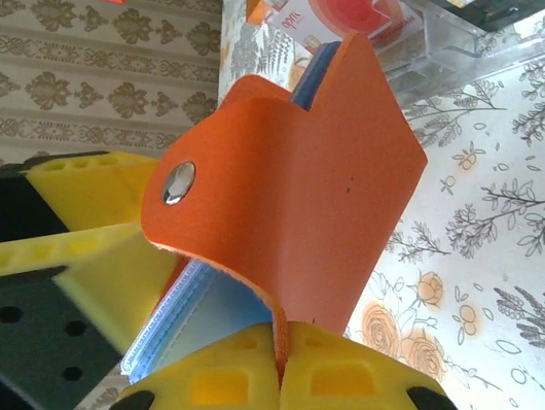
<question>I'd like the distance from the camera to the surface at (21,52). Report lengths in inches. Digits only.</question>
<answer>26.9</answer>
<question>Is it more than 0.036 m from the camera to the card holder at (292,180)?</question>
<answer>yes</answer>
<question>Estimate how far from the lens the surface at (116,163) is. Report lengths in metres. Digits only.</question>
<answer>0.189</answer>
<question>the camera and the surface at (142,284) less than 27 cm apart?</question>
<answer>yes</answer>
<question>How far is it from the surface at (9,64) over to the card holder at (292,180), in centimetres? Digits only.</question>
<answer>78.4</answer>
